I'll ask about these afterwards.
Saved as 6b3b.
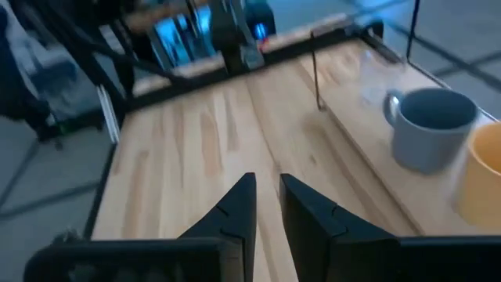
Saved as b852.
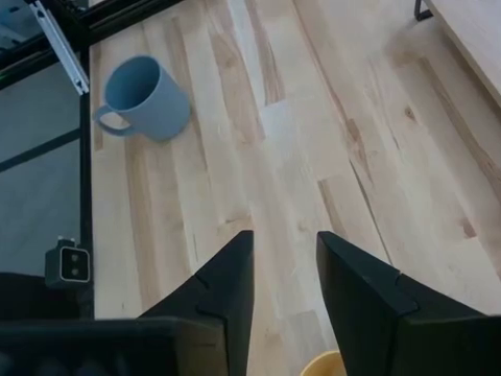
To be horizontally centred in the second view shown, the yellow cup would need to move left.
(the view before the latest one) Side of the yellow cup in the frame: right.
